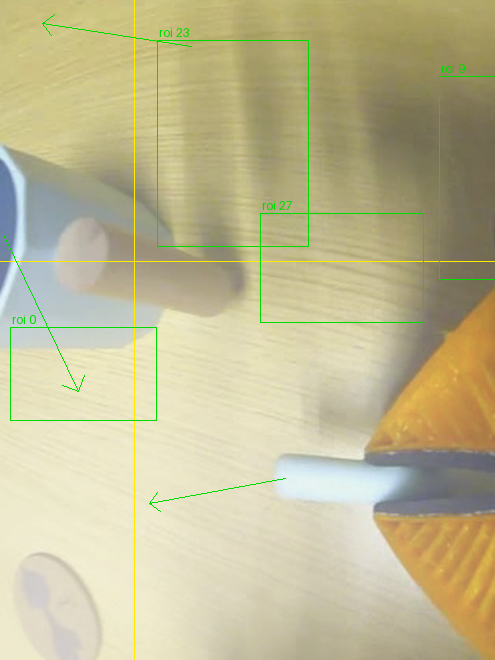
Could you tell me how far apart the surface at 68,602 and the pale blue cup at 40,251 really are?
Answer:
0.218 m.
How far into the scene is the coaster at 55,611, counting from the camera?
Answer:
0.256 m.
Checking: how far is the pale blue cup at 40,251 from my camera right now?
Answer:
0.155 m.
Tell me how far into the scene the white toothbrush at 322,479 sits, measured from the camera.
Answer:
0.140 m.
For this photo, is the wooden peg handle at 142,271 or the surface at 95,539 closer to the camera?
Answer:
The wooden peg handle at 142,271.
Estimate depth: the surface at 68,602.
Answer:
0.251 m.
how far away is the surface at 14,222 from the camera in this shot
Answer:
0.215 m.
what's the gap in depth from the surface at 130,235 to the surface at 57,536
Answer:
0.115 m.
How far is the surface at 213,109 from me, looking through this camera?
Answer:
0.237 m.
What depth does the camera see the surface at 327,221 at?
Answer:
0.210 m.
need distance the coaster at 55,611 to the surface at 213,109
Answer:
0.309 m.
